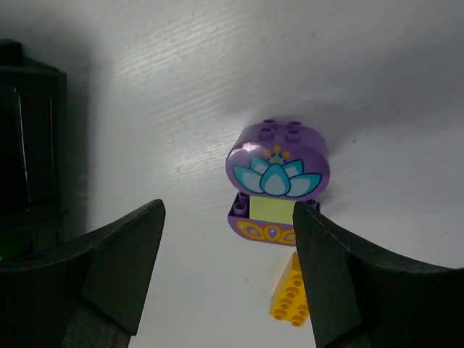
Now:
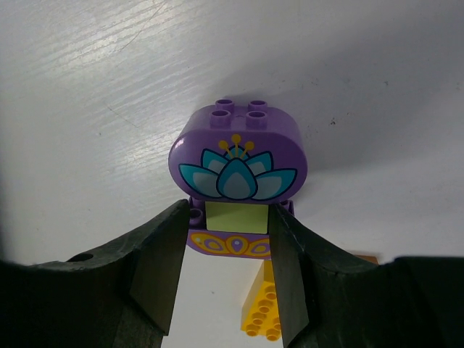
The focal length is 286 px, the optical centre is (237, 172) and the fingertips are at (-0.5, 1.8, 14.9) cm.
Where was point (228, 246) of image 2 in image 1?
[265, 233]
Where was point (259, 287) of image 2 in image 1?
[287, 274]
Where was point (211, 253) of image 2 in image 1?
[251, 238]
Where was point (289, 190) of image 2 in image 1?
[315, 190]
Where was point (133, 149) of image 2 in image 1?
[196, 154]
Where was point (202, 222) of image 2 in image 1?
[246, 213]
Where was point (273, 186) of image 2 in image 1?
[303, 186]
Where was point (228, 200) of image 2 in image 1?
[268, 195]
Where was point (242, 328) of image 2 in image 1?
[271, 311]
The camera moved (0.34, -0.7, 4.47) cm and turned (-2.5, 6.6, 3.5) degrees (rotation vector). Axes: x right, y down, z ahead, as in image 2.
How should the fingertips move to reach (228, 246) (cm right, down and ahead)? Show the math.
Same point in image 1: (265, 233)
Lens distortion: small
With the camera's turn undone = (265, 233) rotated by (2.5, -6.6, -3.5) degrees = (235, 219)
Shift in y = 219 − 246 = -27 px
Pixels from centre = 219 − 172 = 47 px
Depth = (focal length × move down − pixels from centre × move ahead) / shift = (286 × (-0.7) − 47 × 4.47) / (-27) = (-200.2 − 210.09) / (-27) = -410.29 / (-27) = 15.2 cm
Right of the camera = (x − centre x) × depth / focal length = (228 − 237) × 15.2 / 286 = -0.5 cm
Down from the camera = (y − centre y) × depth / focal length = (246 − 172) × 15.2 / 286 = 3.9 cm
From the fingertips = (right, down, depth) − fingertips = (-0.5, 3.9, 15.2) − (-0.5, 1.8, 14.9) = (0.0, 2.1, 0.3) cm
Is that point where the fingertips would close? maybe
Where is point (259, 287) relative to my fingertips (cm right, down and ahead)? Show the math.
Same point in image 1: (287, 274)
Lens distortion: small
With the camera's turn undone = (287, 274) rotated by (2.5, -6.6, -3.5) degrees = (259, 257)
Shift in y = 257 − 287 = -30 px
Pixels from centre = 257 − 172 = 85 px
Depth = (focal length × move down − pixels from centre × move ahead) / shift = (286 × (-0.7) − 85 × 4.47) / (-30) = (-200.2 − 379.95) / (-30) = -580.15 / (-30) = 19.3 cm
Right of the camera = (x − centre x) × depth / focal length = (259 − 237) × 19.3 / 286 = 1.5 cm
Down from the camera = (y − centre y) × depth / focal length = (287 − 172) × 19.3 / 286 = 7.8 cm
From the fingertips = (right, down, depth) − fingertips = (1.5, 7.8, 19.3) − (-0.5, 1.8, 14.9) = (2.0, 6.0, 4.4) cm
Is that point where the fingertips would close? no
